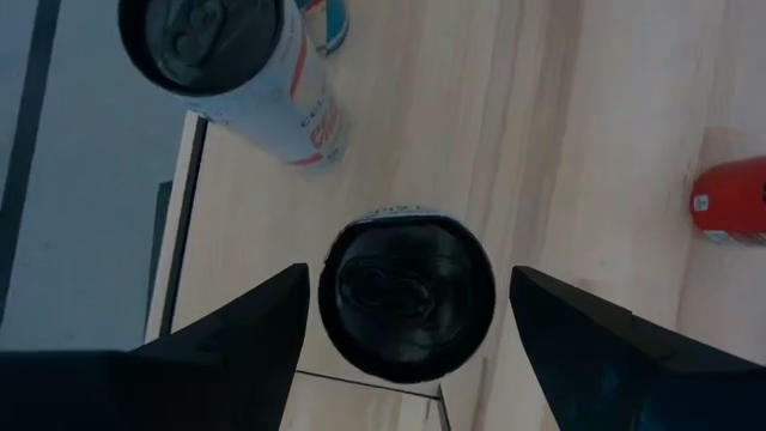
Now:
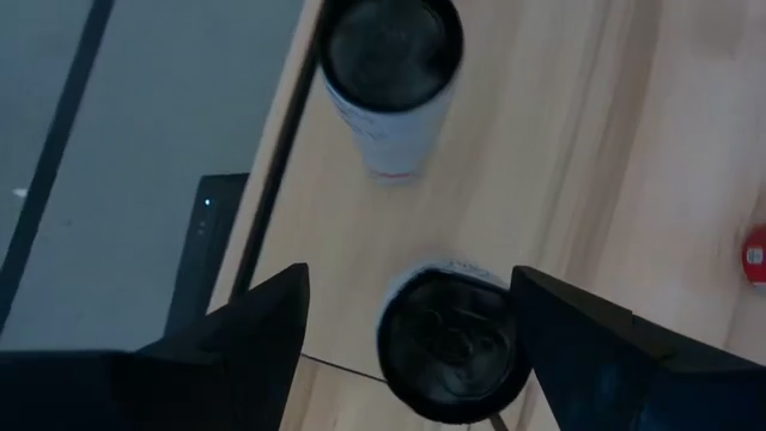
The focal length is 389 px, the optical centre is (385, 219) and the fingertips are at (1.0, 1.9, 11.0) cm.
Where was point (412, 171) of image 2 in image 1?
[324, 153]
